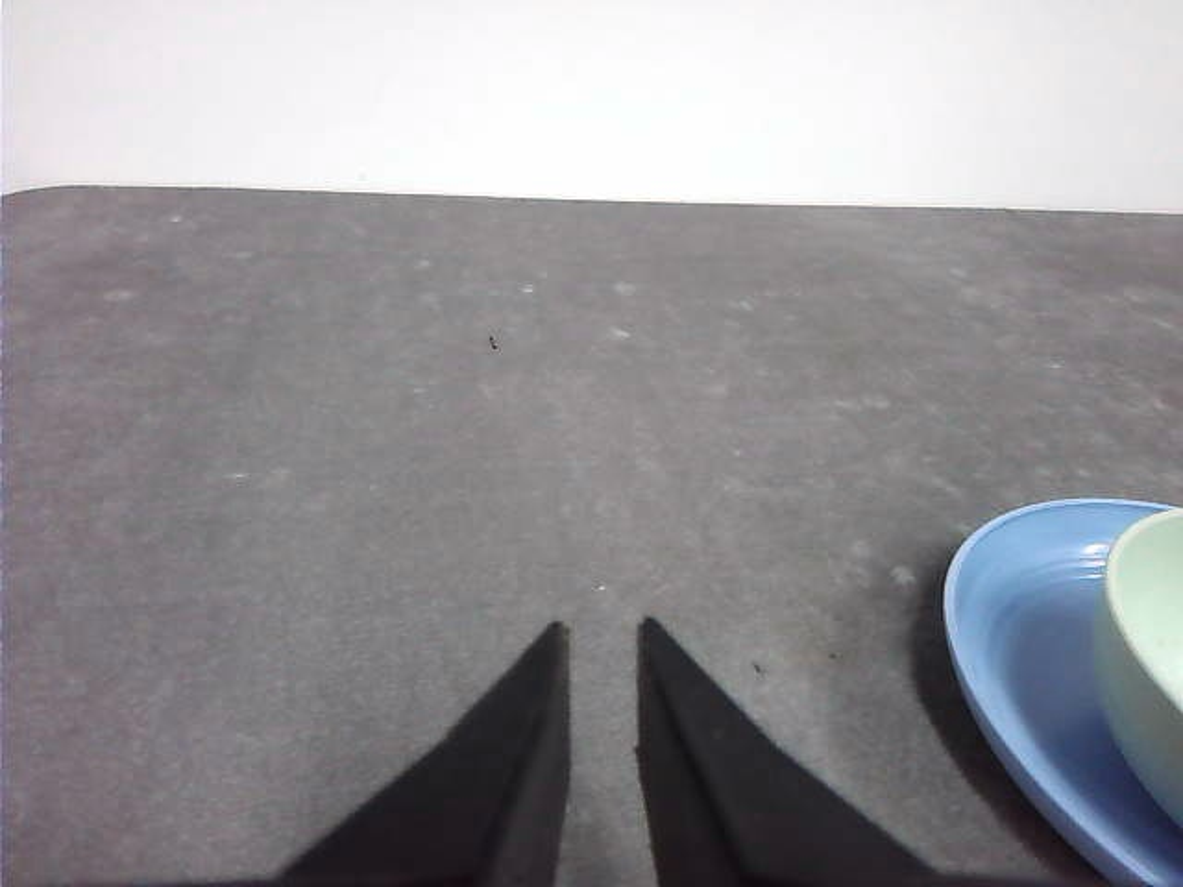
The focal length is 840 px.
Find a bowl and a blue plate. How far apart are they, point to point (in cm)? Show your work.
Bowl: at (1156, 669), depth ~ 20.8 cm
Blue plate: at (1024, 581), depth ~ 31.7 cm
Offset in the image plane ~ 2.2 cm
Depth offset = 31.7 - 20.8 = 10.9 cm
Straight-line distance = sqrt(offset in the image plane**2 + depth offset**2) = sqrt(2.2**2 + 10.9**2) = 11.1 cm
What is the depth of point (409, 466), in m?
0.367
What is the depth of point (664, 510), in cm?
35.5
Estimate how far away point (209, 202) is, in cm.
64.2
